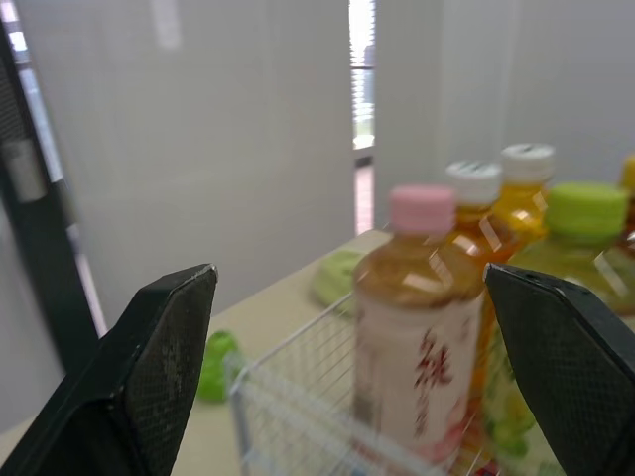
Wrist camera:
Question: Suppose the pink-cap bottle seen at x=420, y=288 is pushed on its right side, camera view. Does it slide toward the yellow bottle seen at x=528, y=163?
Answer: No.

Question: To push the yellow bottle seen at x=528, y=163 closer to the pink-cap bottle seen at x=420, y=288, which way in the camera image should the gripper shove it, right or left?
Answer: Left.

